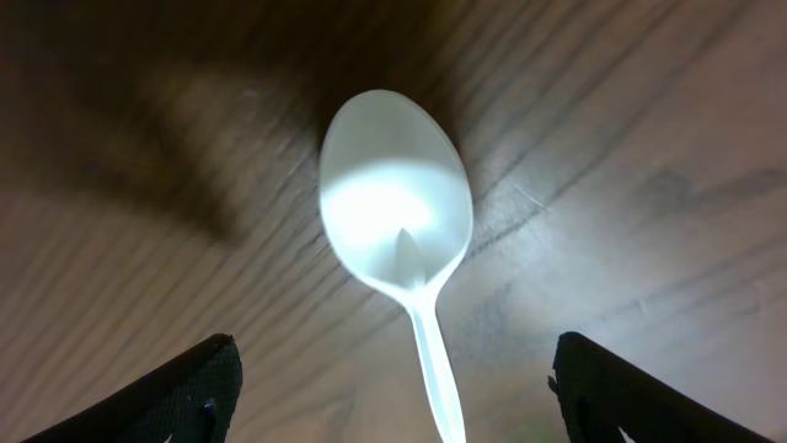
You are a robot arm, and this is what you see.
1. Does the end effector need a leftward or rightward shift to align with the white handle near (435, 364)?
right
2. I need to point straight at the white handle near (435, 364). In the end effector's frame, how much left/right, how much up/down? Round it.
0.02 meters to the right; 0.03 meters down
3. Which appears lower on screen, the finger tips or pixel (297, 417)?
pixel (297, 417)
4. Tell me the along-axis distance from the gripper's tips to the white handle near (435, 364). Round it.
about 0.04 meters
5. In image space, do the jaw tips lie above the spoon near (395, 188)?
no
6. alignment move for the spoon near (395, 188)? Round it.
0.00 meters to the right; 0.04 meters up
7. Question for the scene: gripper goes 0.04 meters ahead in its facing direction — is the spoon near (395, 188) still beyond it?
no
